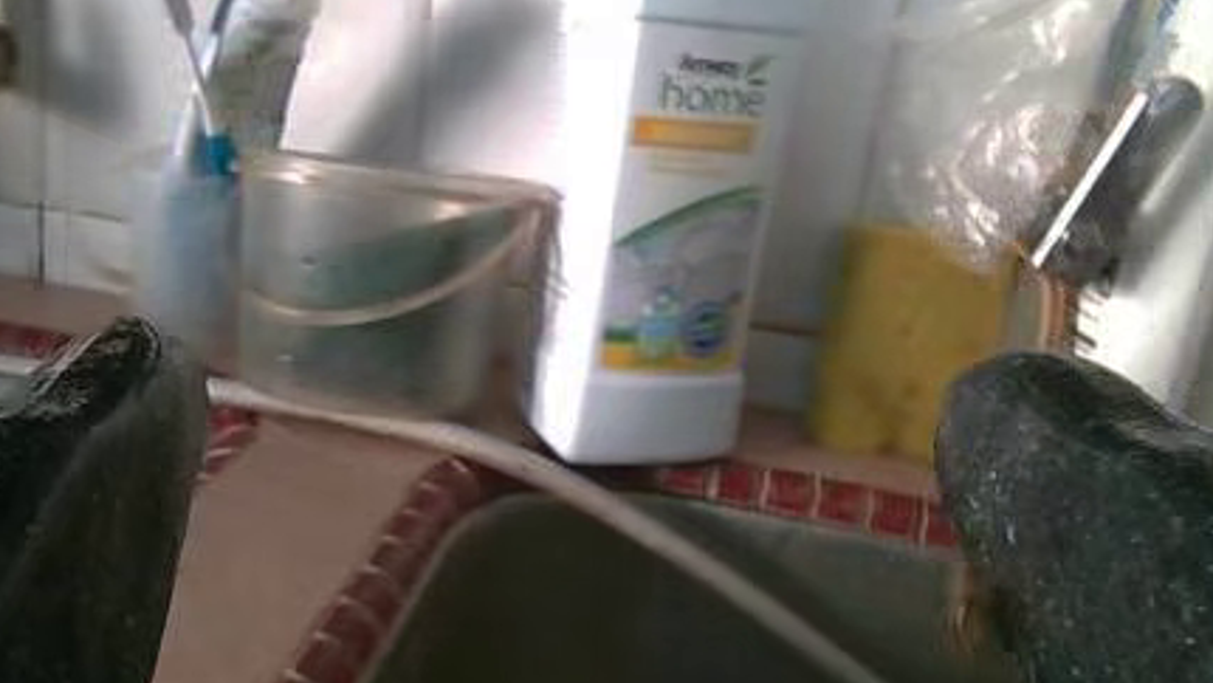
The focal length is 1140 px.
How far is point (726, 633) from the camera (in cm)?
42.2
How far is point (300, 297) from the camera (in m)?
0.409
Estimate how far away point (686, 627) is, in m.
0.425
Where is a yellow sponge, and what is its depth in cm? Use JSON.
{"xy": [918, 320], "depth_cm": 43.6}
